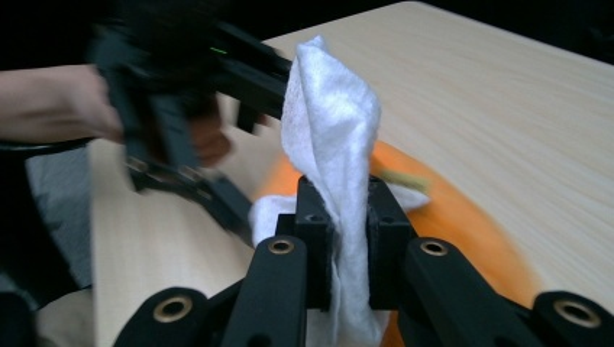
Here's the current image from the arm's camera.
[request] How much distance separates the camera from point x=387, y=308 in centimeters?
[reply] 7.7 centimetres or so.
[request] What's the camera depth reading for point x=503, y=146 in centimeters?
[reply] Looks like 30.2 centimetres.
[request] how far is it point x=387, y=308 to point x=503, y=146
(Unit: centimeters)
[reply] roughly 28.7 centimetres
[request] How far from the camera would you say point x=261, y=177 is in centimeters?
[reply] It's about 30.0 centimetres away.
